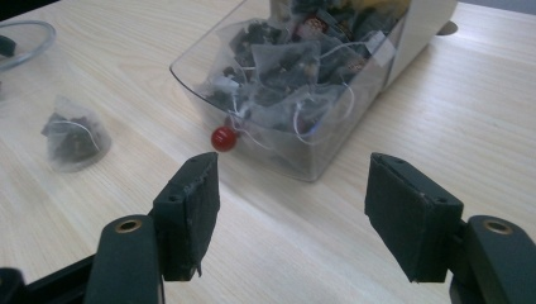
<question>Give me the width of the red knob, please.</question>
<answer>Around 1.7 centimetres across.</answer>
<question>Camera distance of the red knob?</question>
<answer>I'd estimate 18.2 centimetres.</answer>
<question>Find the distance between the tea bag and the camera.</question>
<answer>The tea bag sits about 20.4 centimetres away.</answer>
